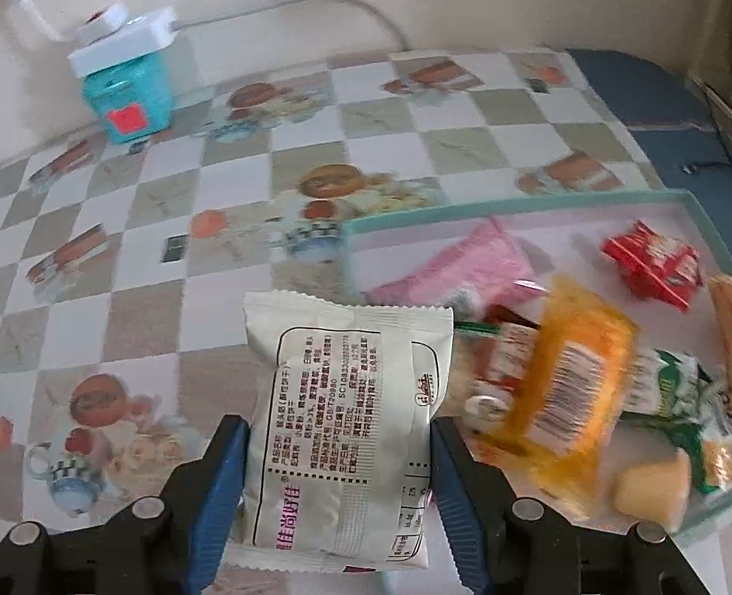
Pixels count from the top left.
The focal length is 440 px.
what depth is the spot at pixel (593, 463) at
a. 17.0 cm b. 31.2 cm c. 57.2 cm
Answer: a.
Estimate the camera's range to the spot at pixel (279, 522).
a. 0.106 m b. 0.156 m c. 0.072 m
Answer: a.
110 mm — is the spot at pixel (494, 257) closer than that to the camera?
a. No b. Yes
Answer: a.
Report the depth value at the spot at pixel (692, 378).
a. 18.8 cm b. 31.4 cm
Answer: a.
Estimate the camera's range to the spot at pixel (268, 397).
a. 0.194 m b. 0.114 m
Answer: b.
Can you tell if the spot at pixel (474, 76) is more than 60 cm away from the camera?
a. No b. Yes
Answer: a.
